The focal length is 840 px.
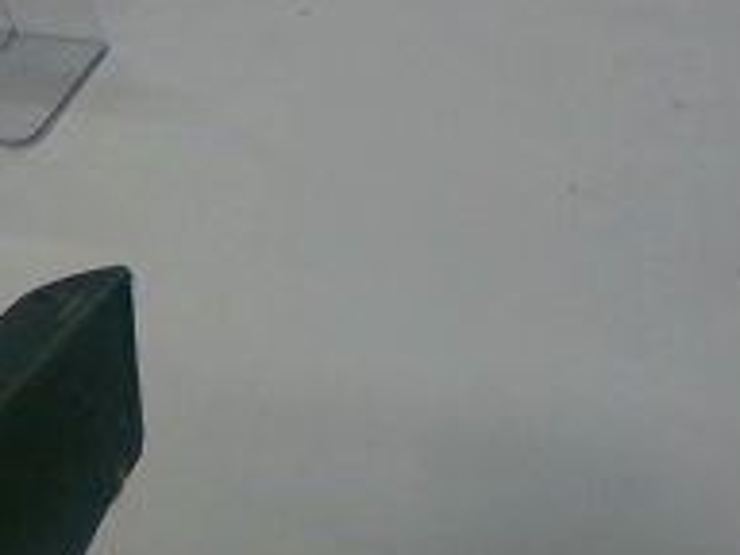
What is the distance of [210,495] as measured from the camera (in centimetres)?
19.3

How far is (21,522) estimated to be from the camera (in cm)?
7.3

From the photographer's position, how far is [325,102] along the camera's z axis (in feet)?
0.907

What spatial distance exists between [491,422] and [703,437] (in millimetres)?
48

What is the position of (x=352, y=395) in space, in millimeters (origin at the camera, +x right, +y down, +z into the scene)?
(-4, 29, 206)

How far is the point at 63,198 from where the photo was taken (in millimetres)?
259

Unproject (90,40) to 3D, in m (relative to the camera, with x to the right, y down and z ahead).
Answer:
(-0.100, -0.085, 0.299)

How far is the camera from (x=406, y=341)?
215 millimetres

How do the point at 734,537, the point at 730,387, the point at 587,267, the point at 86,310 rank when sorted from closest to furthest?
the point at 86,310
the point at 734,537
the point at 730,387
the point at 587,267

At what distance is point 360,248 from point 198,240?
47mm

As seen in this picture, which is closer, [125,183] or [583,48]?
[125,183]

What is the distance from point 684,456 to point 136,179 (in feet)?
0.577

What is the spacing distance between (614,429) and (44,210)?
17.8 cm

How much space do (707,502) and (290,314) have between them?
11.0 cm

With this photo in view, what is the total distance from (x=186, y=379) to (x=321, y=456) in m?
0.042

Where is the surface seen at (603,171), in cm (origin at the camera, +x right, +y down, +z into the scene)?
(6.9, -3.1, 24.6)

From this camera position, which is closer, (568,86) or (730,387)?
(730,387)

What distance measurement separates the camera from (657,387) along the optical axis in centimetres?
20.0

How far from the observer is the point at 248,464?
19.7 cm

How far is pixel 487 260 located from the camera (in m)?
0.229

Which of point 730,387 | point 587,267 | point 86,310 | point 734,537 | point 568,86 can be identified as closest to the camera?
point 86,310

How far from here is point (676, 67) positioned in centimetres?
27.2
